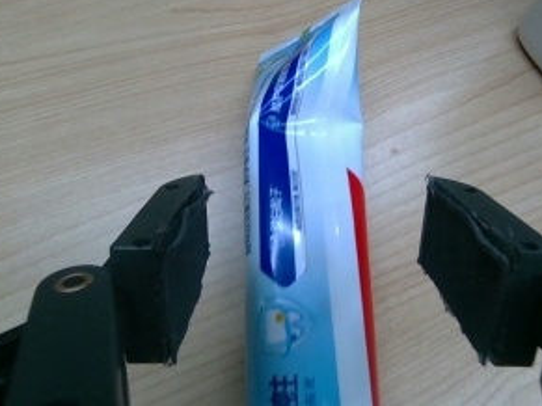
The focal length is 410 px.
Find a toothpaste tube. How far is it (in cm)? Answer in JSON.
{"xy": [311, 347], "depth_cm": 11.4}
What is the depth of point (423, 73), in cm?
19.8
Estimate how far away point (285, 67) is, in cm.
15.6
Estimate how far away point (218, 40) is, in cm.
20.4
